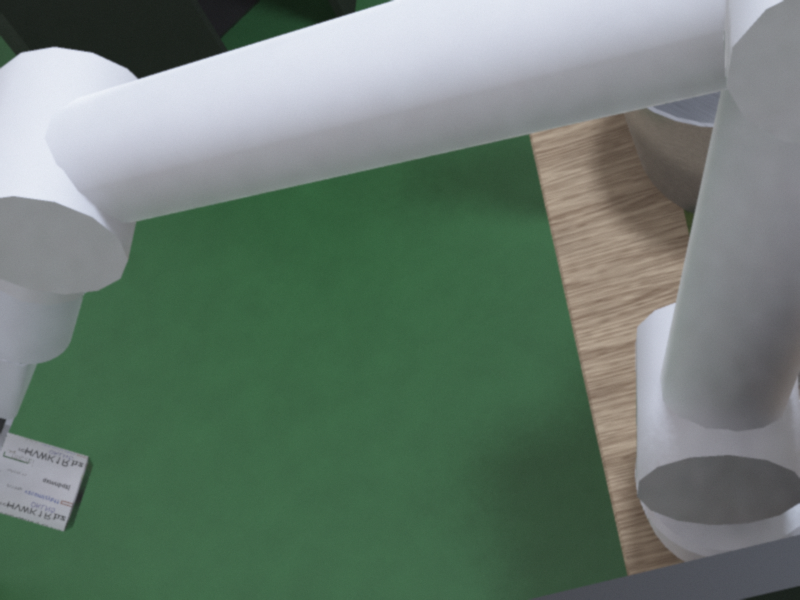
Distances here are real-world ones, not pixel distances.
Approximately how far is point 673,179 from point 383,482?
1030 mm

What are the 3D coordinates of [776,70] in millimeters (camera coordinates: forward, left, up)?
(506, -133, 81)

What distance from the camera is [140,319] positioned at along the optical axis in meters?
2.253

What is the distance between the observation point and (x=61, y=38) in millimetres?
2237

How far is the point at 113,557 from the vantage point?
203.1cm

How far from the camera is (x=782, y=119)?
1.734ft

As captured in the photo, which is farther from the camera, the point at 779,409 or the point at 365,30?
the point at 779,409

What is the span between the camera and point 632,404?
96.6 centimetres

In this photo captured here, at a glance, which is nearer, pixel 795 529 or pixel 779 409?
pixel 779 409

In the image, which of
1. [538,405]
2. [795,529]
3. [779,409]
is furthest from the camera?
[538,405]

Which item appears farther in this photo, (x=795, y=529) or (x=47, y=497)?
(x=47, y=497)

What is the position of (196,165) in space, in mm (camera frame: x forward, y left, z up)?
(691, 98, 65)

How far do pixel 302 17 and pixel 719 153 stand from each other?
77.57 inches

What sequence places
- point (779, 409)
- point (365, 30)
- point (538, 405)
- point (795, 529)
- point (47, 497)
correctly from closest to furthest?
1. point (365, 30)
2. point (779, 409)
3. point (795, 529)
4. point (47, 497)
5. point (538, 405)

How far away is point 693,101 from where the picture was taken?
1078mm

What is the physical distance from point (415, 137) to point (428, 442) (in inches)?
53.91

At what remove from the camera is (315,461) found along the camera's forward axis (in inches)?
79.10

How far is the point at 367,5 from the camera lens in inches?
97.27

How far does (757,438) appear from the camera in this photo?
0.770 metres

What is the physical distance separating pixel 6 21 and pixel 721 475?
5.850 feet

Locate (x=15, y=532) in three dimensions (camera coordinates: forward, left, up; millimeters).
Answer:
(2110, 567, -343)

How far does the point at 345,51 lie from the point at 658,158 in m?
0.423

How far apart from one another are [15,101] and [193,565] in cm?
130.7
